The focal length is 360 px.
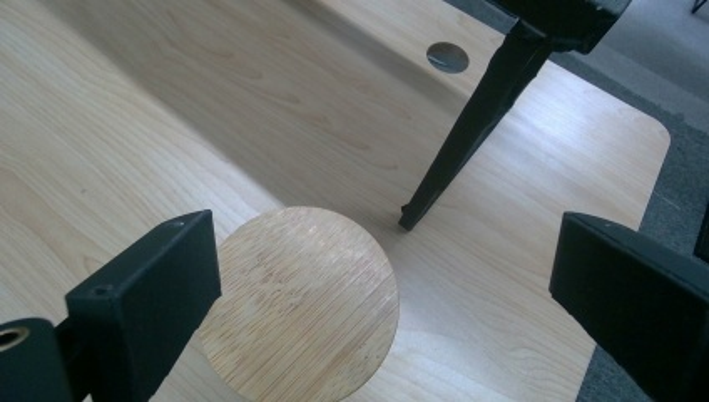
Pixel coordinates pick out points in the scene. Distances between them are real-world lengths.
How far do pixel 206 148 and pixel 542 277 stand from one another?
0.325 meters

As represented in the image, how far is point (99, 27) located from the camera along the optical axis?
383 mm

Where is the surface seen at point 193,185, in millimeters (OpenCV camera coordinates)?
(-142, -15, 320)

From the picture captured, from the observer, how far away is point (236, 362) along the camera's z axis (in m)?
0.115

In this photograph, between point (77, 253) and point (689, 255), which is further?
point (689, 255)

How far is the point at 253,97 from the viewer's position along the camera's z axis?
0.366 metres

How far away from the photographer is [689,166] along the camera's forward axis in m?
1.259

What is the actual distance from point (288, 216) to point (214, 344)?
0.049 meters

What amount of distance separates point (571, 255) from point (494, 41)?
0.435 meters

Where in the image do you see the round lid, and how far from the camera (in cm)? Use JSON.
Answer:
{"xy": [305, 297], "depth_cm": 12.5}

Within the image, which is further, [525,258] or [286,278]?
[525,258]

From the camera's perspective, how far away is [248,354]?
0.116 meters

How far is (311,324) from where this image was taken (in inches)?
4.78

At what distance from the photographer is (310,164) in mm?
341

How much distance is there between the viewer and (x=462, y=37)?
1.445 feet

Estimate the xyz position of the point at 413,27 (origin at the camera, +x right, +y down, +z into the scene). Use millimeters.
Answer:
(73, -211, 438)

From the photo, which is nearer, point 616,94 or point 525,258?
point 525,258

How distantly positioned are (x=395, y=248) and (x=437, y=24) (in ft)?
0.981
